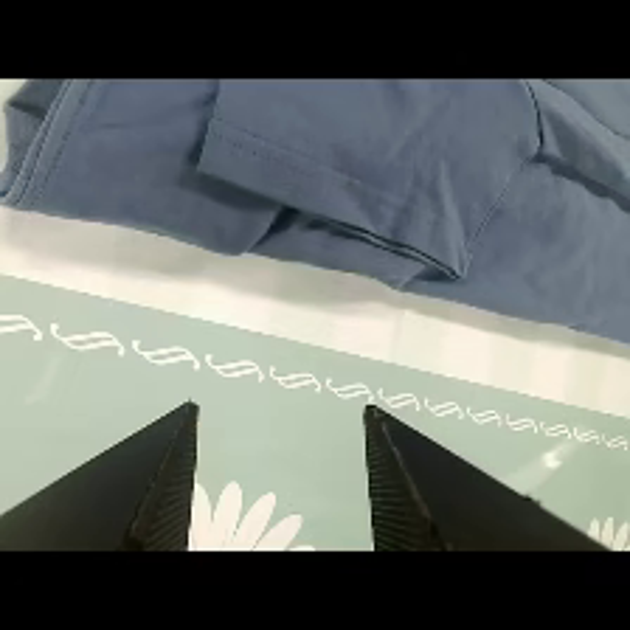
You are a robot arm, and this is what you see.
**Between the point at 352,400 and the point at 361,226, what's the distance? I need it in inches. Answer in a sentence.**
The estimated distance from the point at 361,226 to the point at 352,400 is 3.6 in.

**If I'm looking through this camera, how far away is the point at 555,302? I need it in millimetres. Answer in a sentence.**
Relative to the camera, the point at 555,302 sits at a depth of 430 mm.

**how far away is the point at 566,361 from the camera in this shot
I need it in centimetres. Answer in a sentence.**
The point at 566,361 is at a depth of 44.4 cm.

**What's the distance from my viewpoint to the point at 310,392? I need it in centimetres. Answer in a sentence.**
The depth of the point at 310,392 is 34.0 cm.

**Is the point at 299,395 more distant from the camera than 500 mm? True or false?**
false

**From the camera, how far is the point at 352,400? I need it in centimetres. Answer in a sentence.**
In this image, the depth of the point at 352,400 is roughly 35.5 cm.

